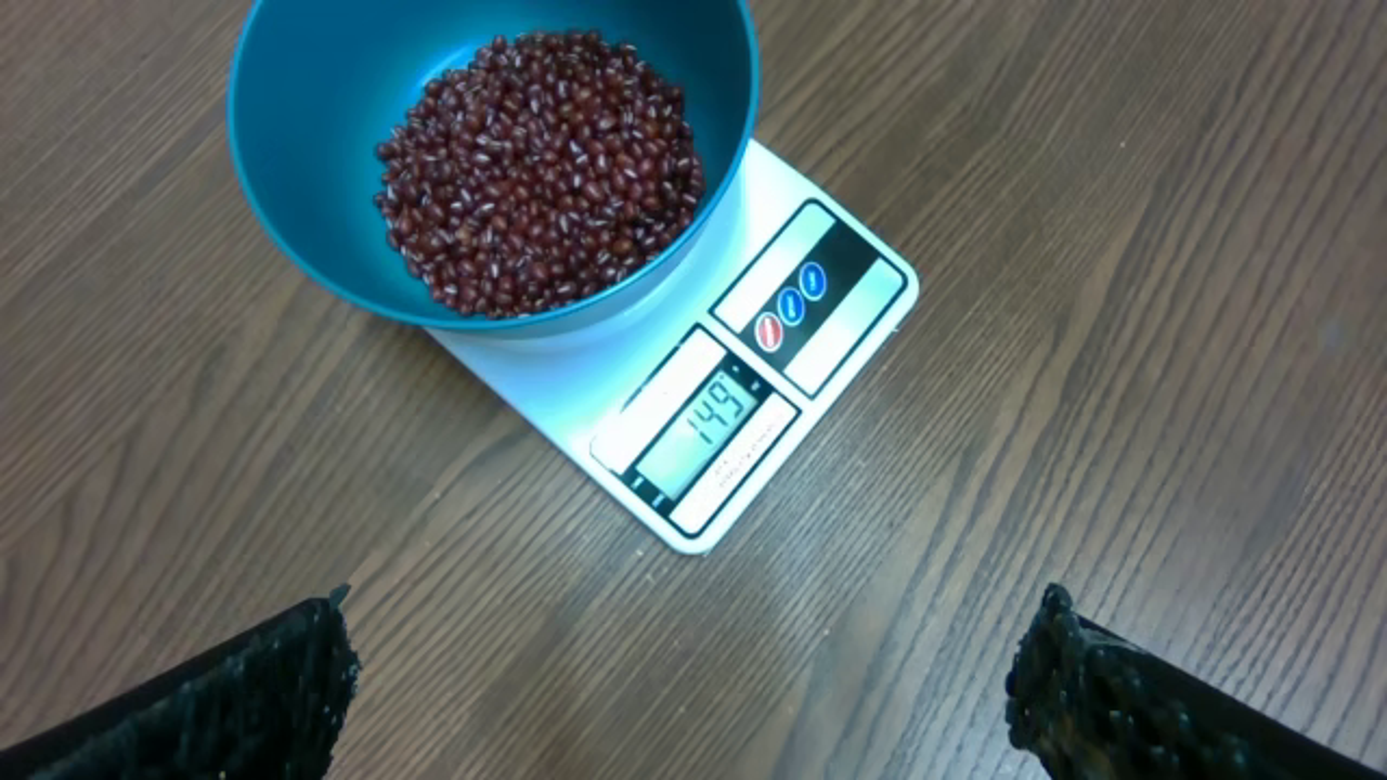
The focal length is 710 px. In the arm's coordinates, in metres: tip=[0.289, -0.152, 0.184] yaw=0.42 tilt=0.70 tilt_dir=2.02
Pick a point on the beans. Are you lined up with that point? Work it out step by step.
Beans: pixel (545, 170)
Going straight down, the gripper lands at: (706, 593)
Offset right in the picture ≈ -0.060 m
Offset up in the picture ≈ 0.154 m
Picture right, in the arm's axes = (cos(yaw), sin(yaw)) = (cos(0.42), sin(0.42)) = (0.913, 0.408)
Picture up, in the arm's axes = (-sin(yaw), cos(yaw)) = (-0.408, 0.913)
Move = offset right × picture right + offset up × picture up = -0.060 × (0.913, 0.408) + 0.154 × (-0.408, 0.913) = (-0.118, 0.116) m
Target = tip + move = (0.289, -0.152) + (-0.118, 0.116) = (0.171, -0.036) m
Distance to move = √((-0.118)² + 0.116²) = 0.165 m
Lined up (within 0.02 m)? 0.165 ≥ 0.02, so no
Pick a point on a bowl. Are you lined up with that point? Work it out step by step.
Bowl: pixel (284, 131)
Going straight down, the gripper lands at: (706, 593)
Offset right in the picture ≈ -0.142 m
Offset up in the picture ≈ 0.152 m
Picture right, in the arm's axes = (cos(yaw), sin(yaw)) = (cos(0.42), sin(0.42)) = (0.913, 0.408)
Picture up, in the arm's axes = (-sin(yaw), cos(yaw)) = (-0.408, 0.913)
Move = offset right × picture right + offset up × picture up = -0.142 × (0.913, 0.408) + 0.152 × (-0.408, 0.913) = (-0.192, 0.081) m
Target = tip + move = (0.289, -0.152) + (-0.192, 0.081) = (0.097, -0.071) m
Distance to move = √((-0.192)² + 0.081²) = 0.208 m
Lined up (within 0.02 m)? 0.208 ≥ 0.02, so no
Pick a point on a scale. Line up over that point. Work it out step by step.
Scale: pixel (553, 406)
Going straight down, the gripper lands at: (706, 593)
Offset right in the picture ≈ -0.060 m
Offset up in the picture ≈ 0.072 m
Picture right, in the arm's axes = (cos(yaw), sin(yaw)) = (cos(0.42), sin(0.42)) = (0.913, 0.408)
Picture up, in the arm's axes = (-sin(yaw), cos(yaw)) = (-0.408, 0.913)
Move = offset right × picture right + offset up × picture up = -0.060 × (0.913, 0.408) + 0.072 × (-0.408, 0.913) = (-0.084, 0.041) m
Target = tip + move = (0.289, -0.152) + (-0.084, 0.041) = (0.205, -0.111) m
Distance to move = √((-0.084)² + 0.041²) = 0.093 m
Lined up already (within 0.02 m)? 0.093 ≥ 0.02, so no
